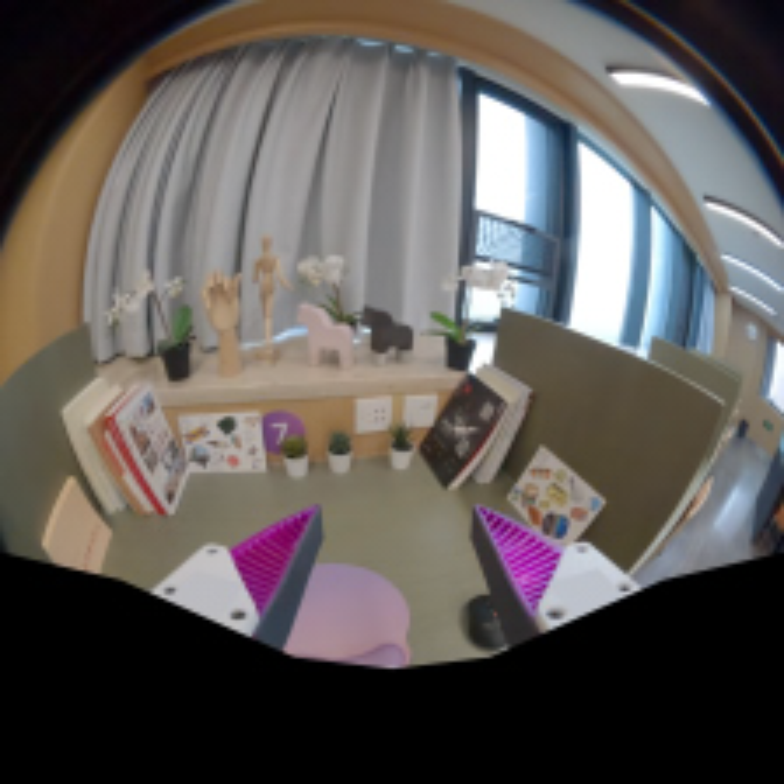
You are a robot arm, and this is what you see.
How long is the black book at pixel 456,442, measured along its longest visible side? Maybe 9.2 in.
